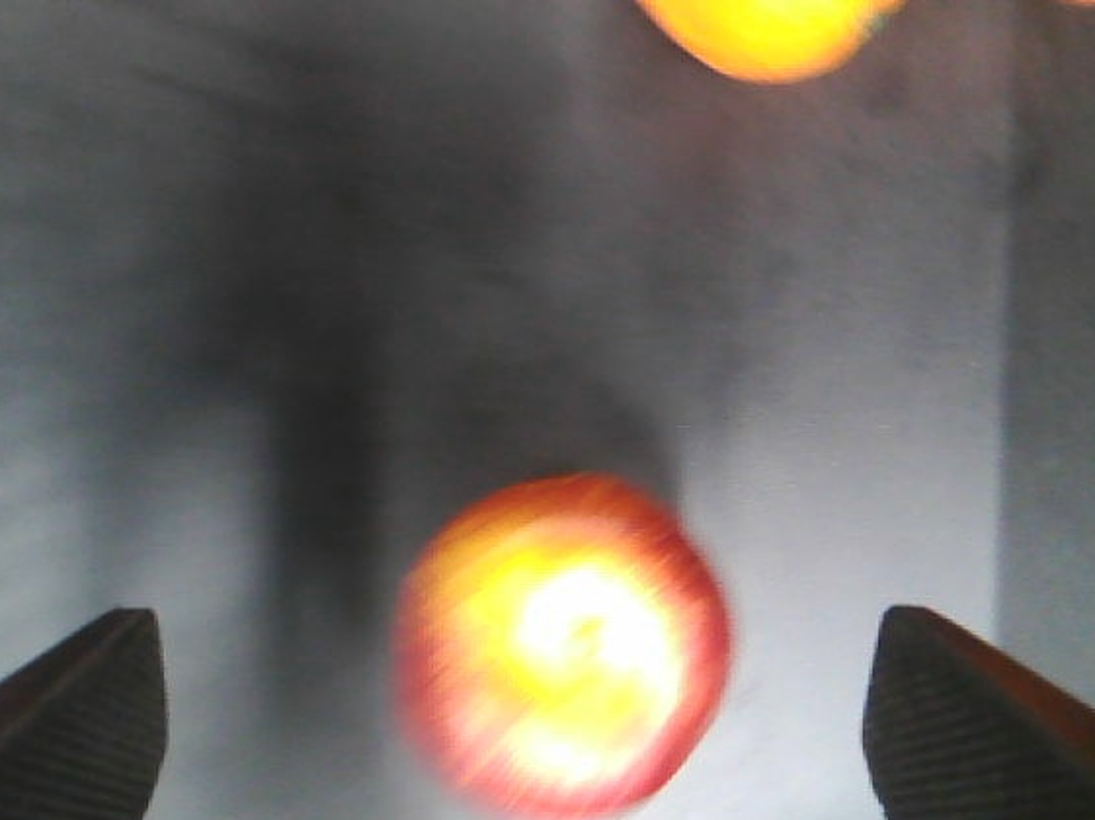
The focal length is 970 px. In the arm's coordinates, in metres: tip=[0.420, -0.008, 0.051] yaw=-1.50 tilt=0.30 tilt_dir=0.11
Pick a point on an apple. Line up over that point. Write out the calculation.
Apple: pixel (565, 629)
Where the gripper would land: (523, 586)
Gap right in the image ≈ 0.008 m
Gap up in the image ≈ -0.007 m
Image right, in the arm's axes = (cos(yaw), sin(yaw)) = (cos(-1.50), sin(-1.50)) = (0.071, -0.997)
Image up, in the arm's axes = (-sin(yaw), cos(yaw)) = (0.997, 0.071)
Move = gap right × image right + gap up × image up = 0.008 × (0.071, -0.997) + (-0.007) × (0.997, 0.071) = (-0.006, -0.008) m
New position = tip + move = (0.420, -0.008) + (-0.006, -0.008) = (0.414, -0.016) m
Distance to move = √((-0.006)² + (-0.008)²) = 0.010 m
Lined up to begin with (within 0.02 m)? 0.010 < 0.02, so yes
